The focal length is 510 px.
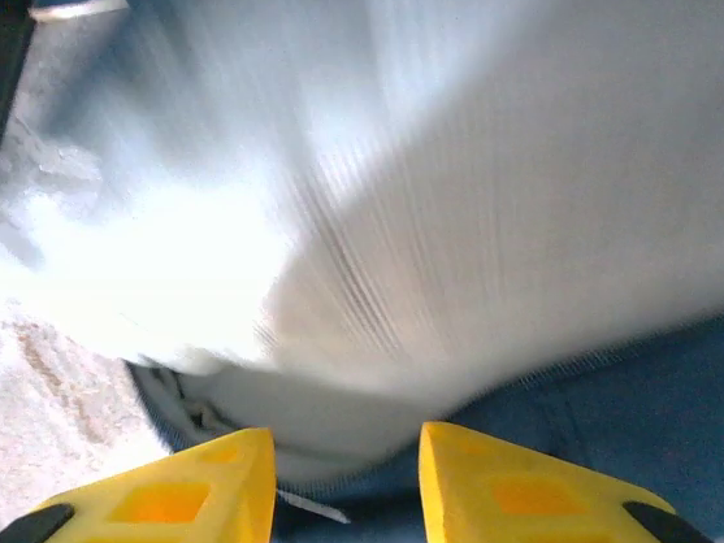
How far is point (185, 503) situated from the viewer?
0.073 metres

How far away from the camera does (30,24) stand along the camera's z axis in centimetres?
42.2

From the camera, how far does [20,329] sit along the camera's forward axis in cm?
34.6

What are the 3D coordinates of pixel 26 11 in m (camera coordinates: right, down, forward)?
(-0.291, -0.226, 0.420)

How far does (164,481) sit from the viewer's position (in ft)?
0.237

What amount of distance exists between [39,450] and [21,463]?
0.058ft

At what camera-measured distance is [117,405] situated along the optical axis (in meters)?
0.295

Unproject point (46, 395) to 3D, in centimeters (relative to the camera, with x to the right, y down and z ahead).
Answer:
(-20.5, 8.1, 32.1)

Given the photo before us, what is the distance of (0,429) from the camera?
0.332m

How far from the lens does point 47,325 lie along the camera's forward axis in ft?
1.101

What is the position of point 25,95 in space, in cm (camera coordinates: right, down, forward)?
(-28.3, -14.8, 40.9)

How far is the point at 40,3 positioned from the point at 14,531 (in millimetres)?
505

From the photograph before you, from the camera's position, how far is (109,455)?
29.0 centimetres

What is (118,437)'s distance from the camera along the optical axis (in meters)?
0.290
